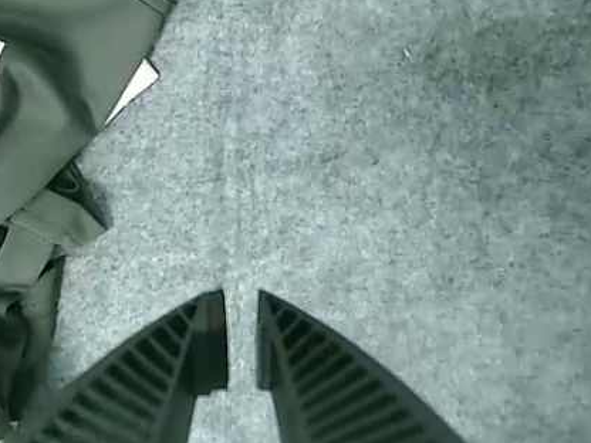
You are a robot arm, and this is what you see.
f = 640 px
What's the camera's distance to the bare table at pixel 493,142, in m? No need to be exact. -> 0.24 m
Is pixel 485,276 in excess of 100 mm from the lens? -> yes
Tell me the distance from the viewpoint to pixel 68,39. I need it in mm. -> 234 mm
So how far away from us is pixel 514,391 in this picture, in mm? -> 249 mm
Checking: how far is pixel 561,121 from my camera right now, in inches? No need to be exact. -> 9 in
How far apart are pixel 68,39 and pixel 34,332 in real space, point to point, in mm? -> 117 mm
